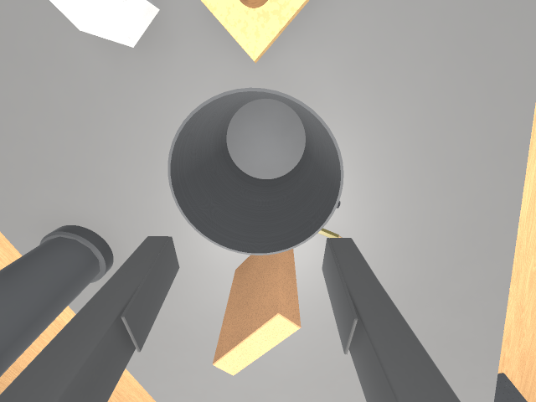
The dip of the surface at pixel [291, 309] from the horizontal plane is 90°.
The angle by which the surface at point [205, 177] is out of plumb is 2°.
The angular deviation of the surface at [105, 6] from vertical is 0°.
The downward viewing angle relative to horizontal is 65°.
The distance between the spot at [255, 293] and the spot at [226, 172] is 5 inches.
